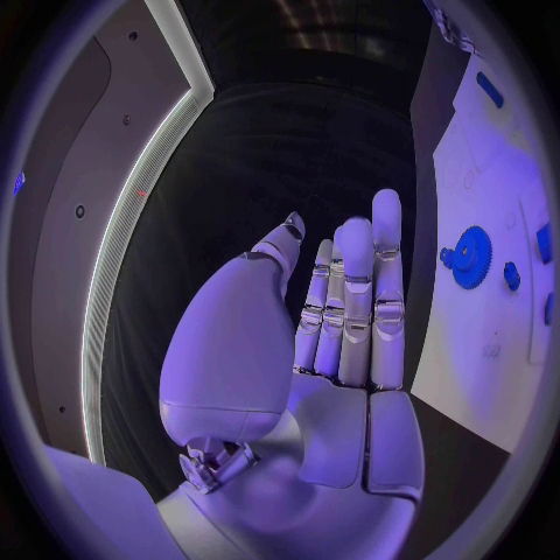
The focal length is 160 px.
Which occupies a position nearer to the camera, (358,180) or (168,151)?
(358,180)

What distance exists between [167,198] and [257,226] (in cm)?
75.5

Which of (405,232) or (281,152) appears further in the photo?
(281,152)

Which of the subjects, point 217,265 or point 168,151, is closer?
point 217,265

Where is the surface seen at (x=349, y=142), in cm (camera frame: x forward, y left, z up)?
(62.5, -32.7, 53.7)

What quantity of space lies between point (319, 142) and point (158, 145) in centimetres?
127.6

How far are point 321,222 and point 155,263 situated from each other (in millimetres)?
914

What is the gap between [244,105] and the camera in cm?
88.2

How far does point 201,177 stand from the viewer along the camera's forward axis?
80.3 cm

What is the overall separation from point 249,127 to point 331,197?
0.67 meters

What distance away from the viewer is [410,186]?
523 millimetres

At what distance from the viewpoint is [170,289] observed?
0.69 metres

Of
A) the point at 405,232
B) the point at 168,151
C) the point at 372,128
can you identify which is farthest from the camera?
the point at 168,151

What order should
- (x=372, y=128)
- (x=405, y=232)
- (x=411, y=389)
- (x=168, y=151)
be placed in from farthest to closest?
(x=168, y=151) → (x=372, y=128) → (x=405, y=232) → (x=411, y=389)

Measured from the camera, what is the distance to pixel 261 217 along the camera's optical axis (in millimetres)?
644

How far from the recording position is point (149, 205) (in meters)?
0.91

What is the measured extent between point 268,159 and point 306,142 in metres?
0.20

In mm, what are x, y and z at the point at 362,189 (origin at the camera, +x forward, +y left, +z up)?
(571, -332, 302)

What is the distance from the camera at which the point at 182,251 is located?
71.7 centimetres

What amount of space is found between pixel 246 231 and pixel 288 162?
334 mm

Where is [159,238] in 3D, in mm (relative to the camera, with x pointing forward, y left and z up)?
(790, 756, 205)

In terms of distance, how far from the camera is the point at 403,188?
0.53m

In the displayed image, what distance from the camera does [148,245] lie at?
80.6 centimetres
